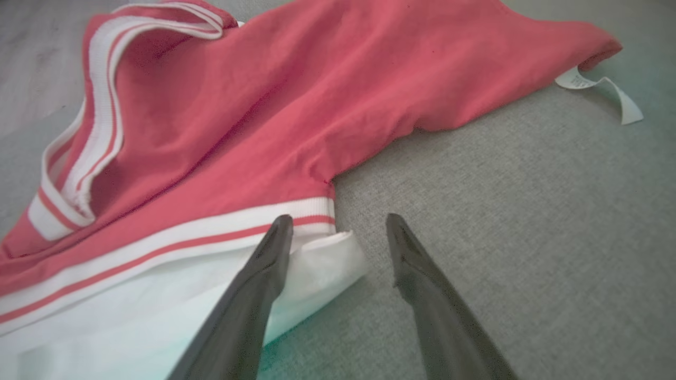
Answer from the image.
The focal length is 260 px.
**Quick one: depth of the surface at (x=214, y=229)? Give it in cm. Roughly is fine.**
Roughly 11 centimeters.

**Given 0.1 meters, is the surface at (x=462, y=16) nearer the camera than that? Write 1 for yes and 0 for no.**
0

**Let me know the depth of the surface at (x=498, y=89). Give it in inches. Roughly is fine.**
It's about 6 inches away.

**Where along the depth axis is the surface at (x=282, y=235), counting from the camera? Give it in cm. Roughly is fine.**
9 centimeters or so.

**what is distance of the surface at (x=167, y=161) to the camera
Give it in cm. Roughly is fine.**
It's roughly 13 centimeters from the lens.

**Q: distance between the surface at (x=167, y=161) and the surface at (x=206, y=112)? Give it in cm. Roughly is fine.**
Approximately 3 centimeters.

